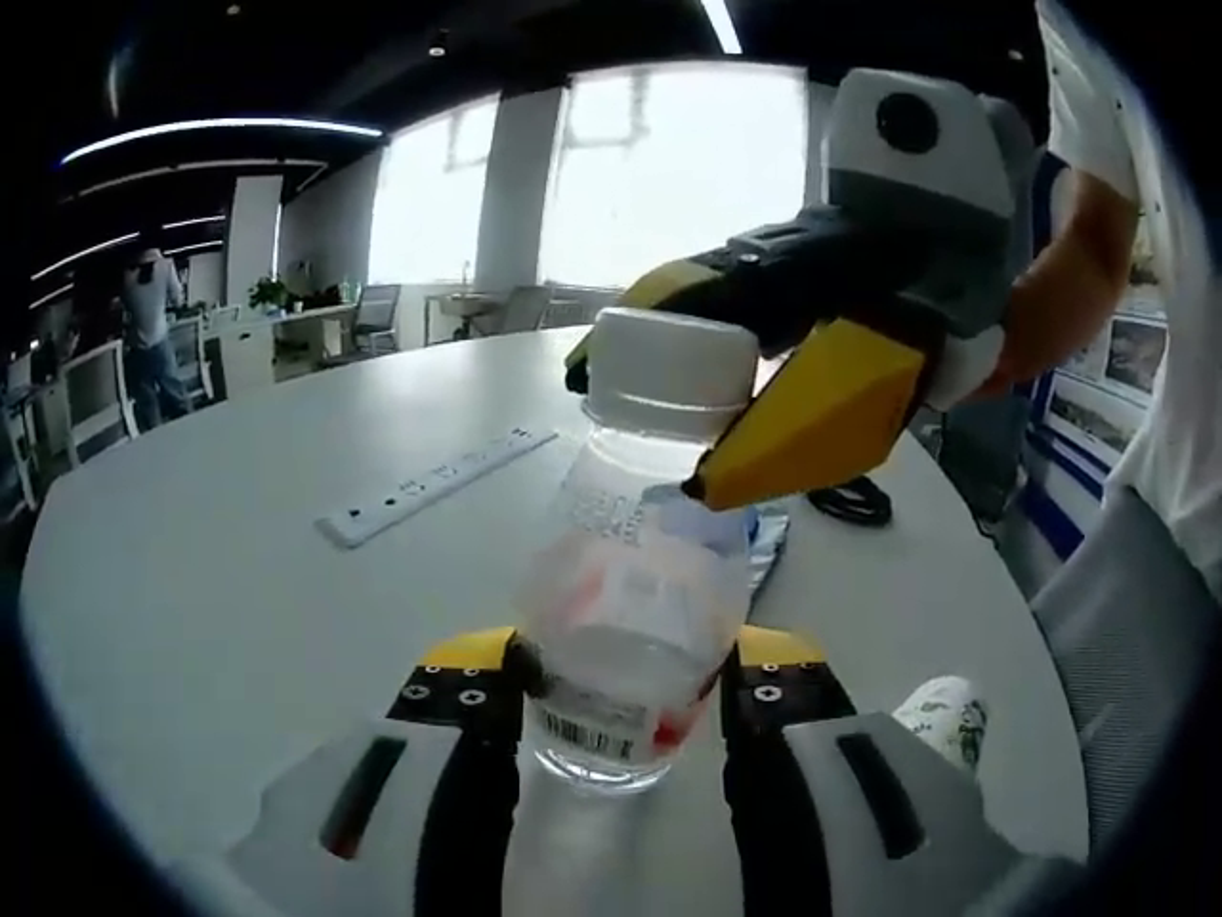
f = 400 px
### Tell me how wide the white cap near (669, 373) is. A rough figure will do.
19 millimeters.

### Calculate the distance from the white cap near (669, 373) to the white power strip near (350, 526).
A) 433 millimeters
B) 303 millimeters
B

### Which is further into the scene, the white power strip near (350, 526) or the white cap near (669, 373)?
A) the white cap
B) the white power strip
B

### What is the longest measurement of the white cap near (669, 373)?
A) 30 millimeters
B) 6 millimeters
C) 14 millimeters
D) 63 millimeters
A

